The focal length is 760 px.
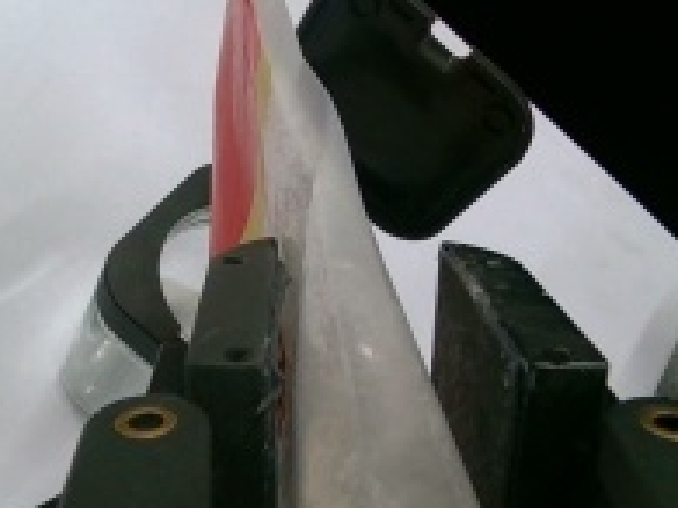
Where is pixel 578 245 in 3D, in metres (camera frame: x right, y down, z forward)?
(0.137, -0.004, 0.445)

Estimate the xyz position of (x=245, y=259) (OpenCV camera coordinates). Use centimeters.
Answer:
(-1.3, 0.1, 10.4)

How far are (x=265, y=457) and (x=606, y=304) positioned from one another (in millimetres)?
386

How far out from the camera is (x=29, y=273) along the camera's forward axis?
0.287 meters

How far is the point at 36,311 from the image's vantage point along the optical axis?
28.1 cm

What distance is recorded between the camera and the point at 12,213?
296 millimetres

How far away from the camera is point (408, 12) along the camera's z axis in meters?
0.204

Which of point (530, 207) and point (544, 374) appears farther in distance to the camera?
point (530, 207)

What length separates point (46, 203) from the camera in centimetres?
30.6

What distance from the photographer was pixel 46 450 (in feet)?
0.846

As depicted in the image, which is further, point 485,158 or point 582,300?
point 582,300

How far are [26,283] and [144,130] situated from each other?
97 millimetres

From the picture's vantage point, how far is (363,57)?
0.716ft

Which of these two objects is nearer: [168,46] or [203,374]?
[203,374]

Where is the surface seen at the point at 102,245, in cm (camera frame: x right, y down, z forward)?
(-9.8, -0.4, 30.8)

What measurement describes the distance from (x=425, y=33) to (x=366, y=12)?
0.058 feet

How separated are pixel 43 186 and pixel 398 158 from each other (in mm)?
159

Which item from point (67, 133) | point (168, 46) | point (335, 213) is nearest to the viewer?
point (335, 213)

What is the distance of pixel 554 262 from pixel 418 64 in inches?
9.58

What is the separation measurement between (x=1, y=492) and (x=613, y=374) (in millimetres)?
308

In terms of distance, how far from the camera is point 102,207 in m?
0.317

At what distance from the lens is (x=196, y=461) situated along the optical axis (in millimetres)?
67

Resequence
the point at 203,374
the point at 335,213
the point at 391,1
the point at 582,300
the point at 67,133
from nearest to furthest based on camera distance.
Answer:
the point at 203,374 → the point at 335,213 → the point at 391,1 → the point at 67,133 → the point at 582,300
